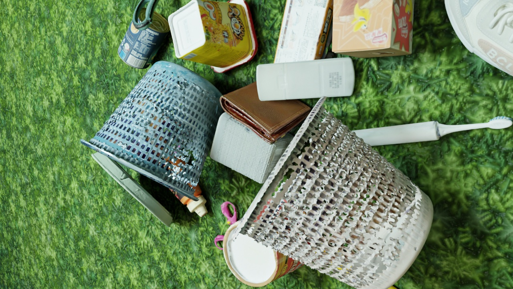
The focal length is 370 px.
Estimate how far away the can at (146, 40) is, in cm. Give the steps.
Endpoints: (157, 12), (128, 64)
Physical size ≈ 13.0 cm
Size in the image = sqrt((157 - 128)^2 + (64 - 12)^2) = 60 px
Distance = focal length * physical size / size in the image = 370 * 13.0 / 60 = 80.2 cm
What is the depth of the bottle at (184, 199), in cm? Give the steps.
Endpoints: (166, 158), (202, 216)
Physical size ≈ 14.6 cm
Size in the image = sqrt((202 - 166)^2 + (216 - 158)^2) = 68 px
Distance = focal length * physical size / size in the image = 370 * 14.6 / 68 = 79.4 cm
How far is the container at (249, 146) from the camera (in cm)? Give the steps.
Endpoints: (215, 131), (282, 153)
Physical size ≈ 12.4 cm
Size in the image = sqrt((282 - 215)^2 + (153 - 131)^2) = 71 px
Distance = focal length * physical size / size in the image = 370 * 12.4 / 71 = 64.6 cm
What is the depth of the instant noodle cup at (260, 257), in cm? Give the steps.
Endpoints: (221, 204), (296, 269)
Physical size ≈ 16.8 cm
Size in the image = sqrt((296 - 221)^2 + (269 - 204)^2) = 99 px
Distance = focal length * physical size / size in the image = 370 * 16.8 / 99 = 62.8 cm
